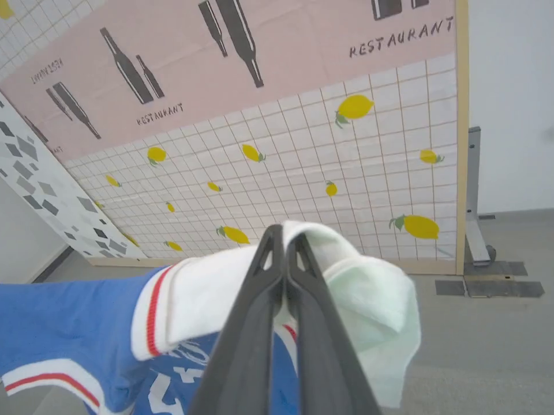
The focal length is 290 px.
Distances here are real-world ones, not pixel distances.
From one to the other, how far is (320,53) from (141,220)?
3.046 feet

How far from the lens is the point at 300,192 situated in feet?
2.616

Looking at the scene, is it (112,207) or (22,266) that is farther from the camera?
(22,266)

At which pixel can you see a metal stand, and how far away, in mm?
(476, 230), 816 mm

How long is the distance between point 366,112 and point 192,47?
40.4cm

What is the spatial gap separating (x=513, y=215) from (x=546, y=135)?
263 mm

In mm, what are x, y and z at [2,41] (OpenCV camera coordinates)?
(-775, -471, 751)

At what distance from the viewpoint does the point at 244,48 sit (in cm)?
58.9

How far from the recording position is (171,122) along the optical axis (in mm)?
768

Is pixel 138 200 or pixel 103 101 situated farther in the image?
pixel 138 200

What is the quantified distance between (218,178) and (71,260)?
62.52 inches

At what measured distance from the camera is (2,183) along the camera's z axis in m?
1.575

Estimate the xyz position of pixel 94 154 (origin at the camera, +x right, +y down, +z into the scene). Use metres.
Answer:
(-0.619, -0.180, 0.951)

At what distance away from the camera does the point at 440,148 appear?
60.2cm

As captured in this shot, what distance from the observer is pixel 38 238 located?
1.753m

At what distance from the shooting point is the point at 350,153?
67.4 centimetres

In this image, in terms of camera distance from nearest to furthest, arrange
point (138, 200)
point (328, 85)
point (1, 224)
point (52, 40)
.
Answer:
point (328, 85) → point (52, 40) → point (138, 200) → point (1, 224)

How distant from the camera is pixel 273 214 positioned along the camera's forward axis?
0.884m
